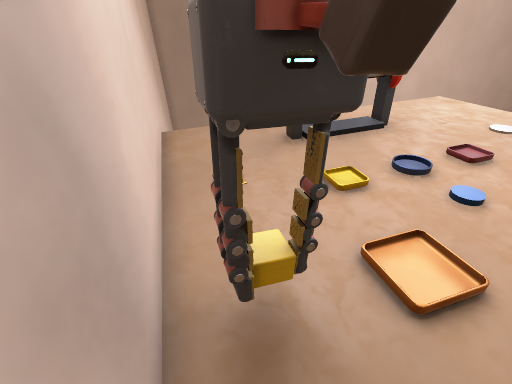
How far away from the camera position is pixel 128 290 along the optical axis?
6.67 inches

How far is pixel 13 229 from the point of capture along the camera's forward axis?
76 mm

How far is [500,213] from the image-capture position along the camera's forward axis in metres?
0.370

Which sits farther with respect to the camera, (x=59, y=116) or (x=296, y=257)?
(x=296, y=257)

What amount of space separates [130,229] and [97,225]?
0.067 metres

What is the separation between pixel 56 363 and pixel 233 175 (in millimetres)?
105

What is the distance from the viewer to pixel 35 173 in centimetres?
9.2

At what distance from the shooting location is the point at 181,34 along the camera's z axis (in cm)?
168.4

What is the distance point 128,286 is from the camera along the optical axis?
6.74 inches

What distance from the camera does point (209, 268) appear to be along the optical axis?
306 mm

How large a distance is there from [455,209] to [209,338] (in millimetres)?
376

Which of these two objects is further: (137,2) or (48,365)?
(137,2)

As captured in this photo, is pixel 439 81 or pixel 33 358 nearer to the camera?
pixel 33 358

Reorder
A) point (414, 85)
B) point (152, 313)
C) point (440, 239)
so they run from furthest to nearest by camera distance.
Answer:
point (414, 85) → point (440, 239) → point (152, 313)

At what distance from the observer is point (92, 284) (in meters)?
0.119

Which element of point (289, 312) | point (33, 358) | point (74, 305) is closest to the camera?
point (33, 358)

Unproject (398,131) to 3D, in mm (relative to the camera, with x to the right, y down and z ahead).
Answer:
(358, -152, 665)

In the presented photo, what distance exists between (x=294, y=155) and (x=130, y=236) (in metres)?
0.422

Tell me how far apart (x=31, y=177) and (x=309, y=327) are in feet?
0.770

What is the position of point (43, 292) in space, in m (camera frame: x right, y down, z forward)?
(-0.067, 0.032, 0.084)

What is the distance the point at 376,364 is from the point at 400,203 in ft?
0.835

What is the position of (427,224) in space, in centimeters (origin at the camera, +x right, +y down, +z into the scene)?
(23.1, 4.4, 35.7)

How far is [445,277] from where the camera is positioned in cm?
27.7
